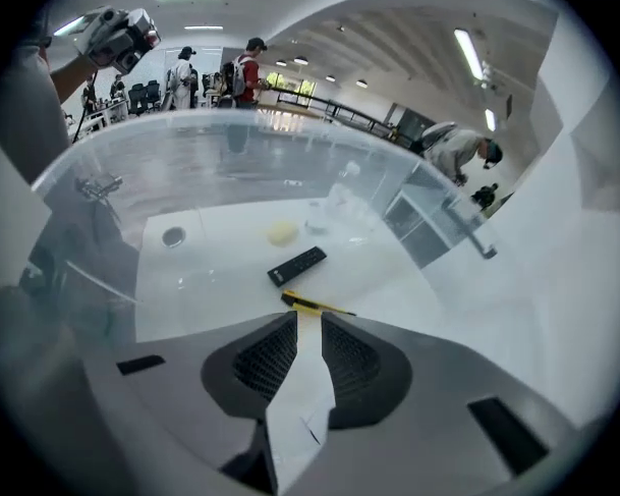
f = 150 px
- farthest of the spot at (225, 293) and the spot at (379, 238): the spot at (379, 238)
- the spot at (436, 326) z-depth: 33.6 centimetres
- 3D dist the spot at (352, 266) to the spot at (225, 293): 30.5 centimetres
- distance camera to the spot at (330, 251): 40.5 centimetres
